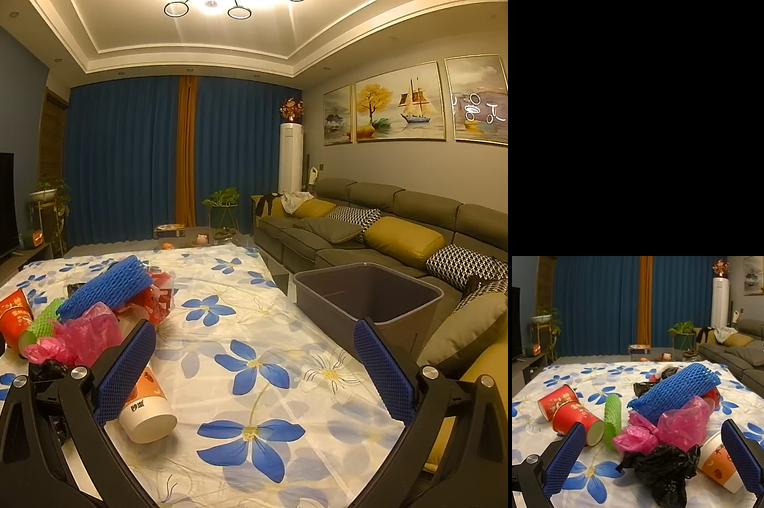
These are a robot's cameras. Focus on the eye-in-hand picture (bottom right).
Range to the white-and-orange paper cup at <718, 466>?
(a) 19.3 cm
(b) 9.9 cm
(a) 19.3 cm
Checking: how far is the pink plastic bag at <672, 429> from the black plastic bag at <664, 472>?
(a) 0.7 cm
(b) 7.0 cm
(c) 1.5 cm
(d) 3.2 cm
(b) 7.0 cm
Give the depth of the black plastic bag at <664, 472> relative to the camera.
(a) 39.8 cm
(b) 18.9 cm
(b) 18.9 cm
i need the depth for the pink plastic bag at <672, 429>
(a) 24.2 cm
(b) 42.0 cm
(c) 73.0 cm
(a) 24.2 cm
